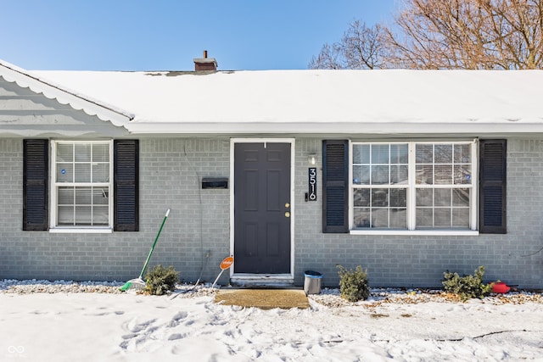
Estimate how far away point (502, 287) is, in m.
5.44
